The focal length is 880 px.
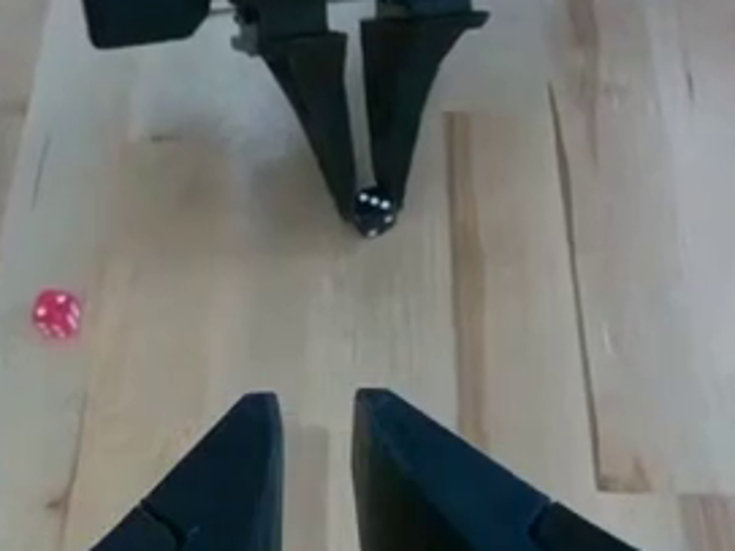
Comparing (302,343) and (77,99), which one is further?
(77,99)

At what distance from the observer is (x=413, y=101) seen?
12.53 inches

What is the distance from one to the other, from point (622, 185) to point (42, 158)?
0.233m

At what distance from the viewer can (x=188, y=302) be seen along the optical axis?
328mm

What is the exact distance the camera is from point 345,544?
289 mm

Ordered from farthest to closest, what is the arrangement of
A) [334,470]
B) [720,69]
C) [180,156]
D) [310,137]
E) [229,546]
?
[720,69] > [180,156] > [310,137] > [334,470] > [229,546]

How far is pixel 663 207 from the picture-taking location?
35.3 centimetres

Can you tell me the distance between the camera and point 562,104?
1.230ft

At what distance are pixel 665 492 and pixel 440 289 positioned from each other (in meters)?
0.101

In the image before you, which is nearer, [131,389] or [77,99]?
[131,389]

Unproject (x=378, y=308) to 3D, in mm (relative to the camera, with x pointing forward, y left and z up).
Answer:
(329, -3, -12)

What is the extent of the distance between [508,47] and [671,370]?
0.153 meters

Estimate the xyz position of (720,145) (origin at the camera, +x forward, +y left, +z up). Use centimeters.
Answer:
(36.7, -13.5, 5.1)

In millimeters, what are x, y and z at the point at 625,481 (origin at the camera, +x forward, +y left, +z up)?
(303, -83, -68)

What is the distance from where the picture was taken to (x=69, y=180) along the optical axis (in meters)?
0.352

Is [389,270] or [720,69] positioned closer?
[389,270]

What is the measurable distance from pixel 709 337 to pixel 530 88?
0.404ft

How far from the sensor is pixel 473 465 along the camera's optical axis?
85 millimetres

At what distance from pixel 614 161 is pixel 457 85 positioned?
7.0 centimetres

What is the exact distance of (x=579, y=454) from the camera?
0.306 m

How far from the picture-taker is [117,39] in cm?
26.8

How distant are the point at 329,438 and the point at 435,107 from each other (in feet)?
0.485

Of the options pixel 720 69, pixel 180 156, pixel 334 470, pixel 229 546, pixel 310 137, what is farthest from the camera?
pixel 720 69
